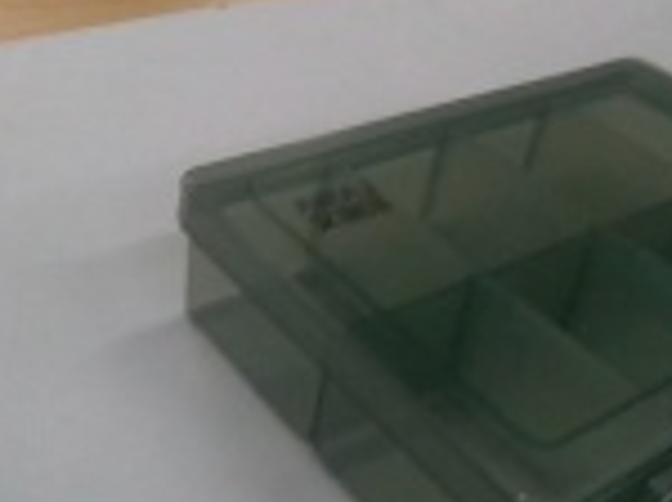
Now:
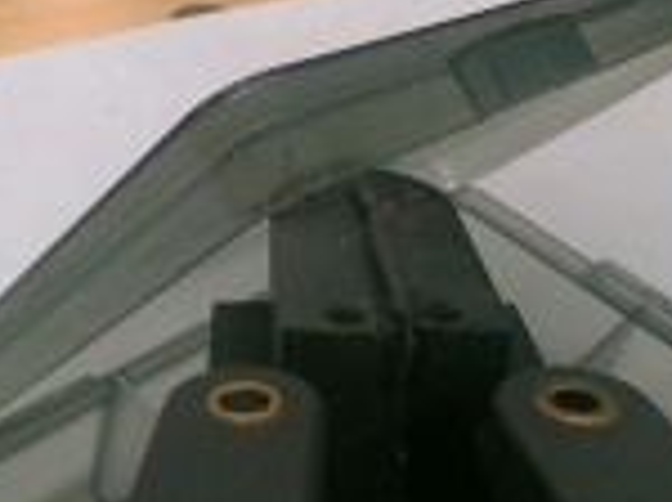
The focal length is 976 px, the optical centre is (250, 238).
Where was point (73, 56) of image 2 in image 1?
[292, 3]
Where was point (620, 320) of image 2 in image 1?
out of view
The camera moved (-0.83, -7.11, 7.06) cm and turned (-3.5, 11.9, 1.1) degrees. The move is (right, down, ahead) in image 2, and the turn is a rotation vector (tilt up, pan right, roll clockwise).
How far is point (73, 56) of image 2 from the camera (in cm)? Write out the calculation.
Same point in image 1: (292, 3)
Lens distortion: small
Corrected for the turn = (292, 3) rotated by (3.5, -11.9, -1.1) degrees = (81, -64)
Parallax in y = -64 - 56 = -120 px
Pixels from centre = -64 - 238 = -302 px
Depth = (focal length * move down - pixels from centre * move ahead) / parallax = (976 * (-7.11) - (-302) * 7.06) / (-120) = (-6939.36 - (-2132.12)) / (-120) = -4807.24 / (-120) = 40.1 cm
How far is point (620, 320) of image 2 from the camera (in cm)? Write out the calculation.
Same point in image 1: out of view, so can't triangulate
Depth by eye ~ 27.9 cm
